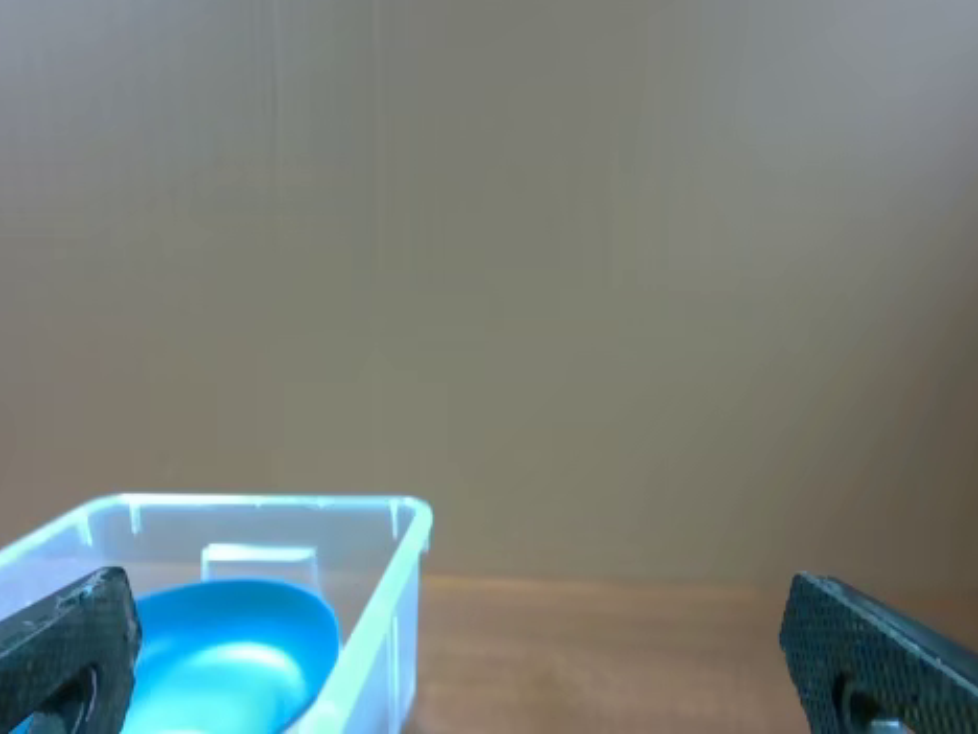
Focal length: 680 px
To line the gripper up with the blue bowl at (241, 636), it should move 0.170 metres to the left and 0.308 metres down.
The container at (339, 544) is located 0.423 metres from the end effector's fingertips.
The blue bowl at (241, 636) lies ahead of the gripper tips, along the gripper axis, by 0.278 metres.
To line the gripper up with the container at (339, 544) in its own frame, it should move 0.104 metres to the left and 0.259 metres down.
